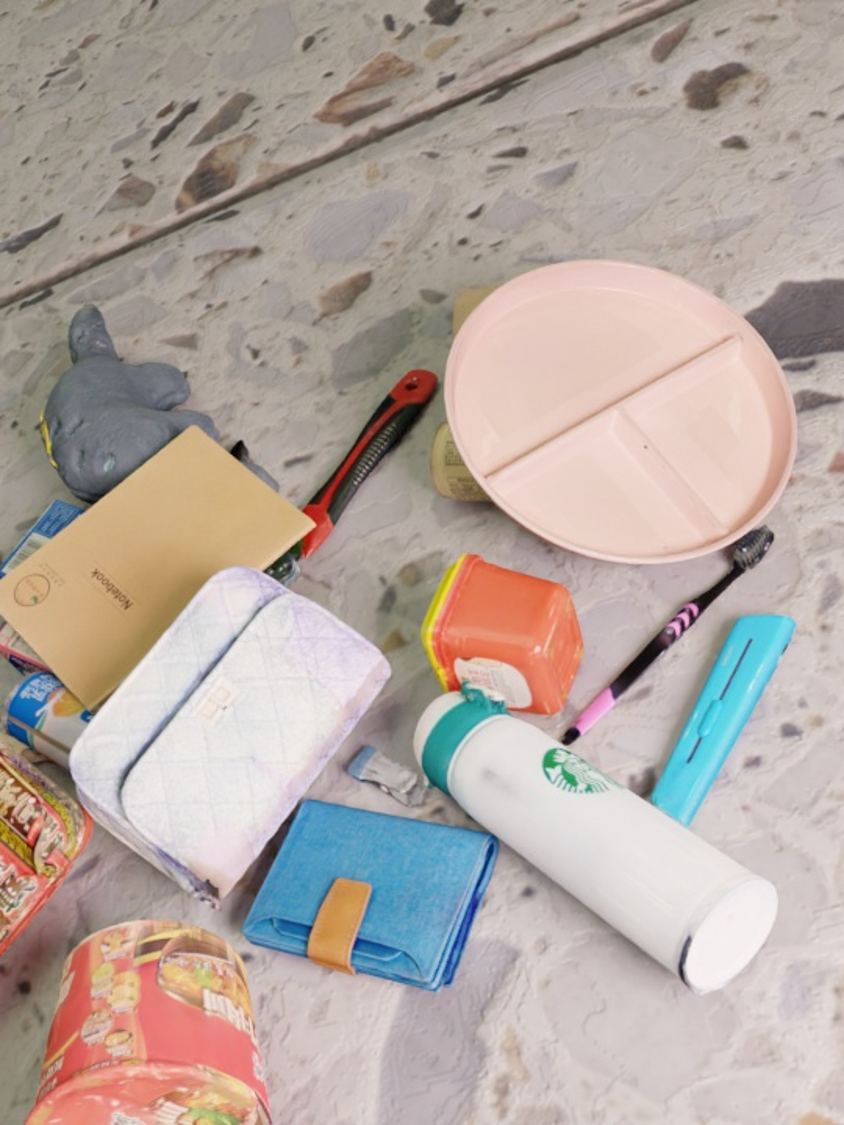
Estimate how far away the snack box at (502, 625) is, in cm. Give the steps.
Edges: (427, 611), (580, 663)
Physical size: about 10.0 cm
Size in the image = sqrt((580 - 427)^2 + (663 - 611)^2) = 162 px
Focal length: about 1430 px
Distance = focal length * physical size / size in the image = 1430 * 10.0 / 162 = 88.3 cm
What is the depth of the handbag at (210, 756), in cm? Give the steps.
Edges: (314, 602), (129, 847)
Physical size: about 19.6 cm
Size in the image = sqrt((314 - 129)^2 + (847 - 602)^2) = 307 px
Distance = focal length * physical size / size in the image = 1430 * 19.6 / 307 = 91.3 cm
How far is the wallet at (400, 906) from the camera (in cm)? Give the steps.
Edges: (272, 861), (475, 916)
Physical size: about 12.5 cm
Size in the image = sqrt((475 - 272)^2 + (916 - 861)^2) = 210 px
Distance = focal length * physical size / size in the image = 1430 * 12.5 / 210 = 85.1 cm
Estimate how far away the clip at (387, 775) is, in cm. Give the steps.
Edges: (353, 756), (426, 794)
Physical size: about 5.2 cm
Size in the image = sqrt((426 - 353)^2 + (794 - 756)^2) = 82 px
Distance = focal length * physical size / size in the image = 1430 * 5.2 / 82 = 90.7 cm
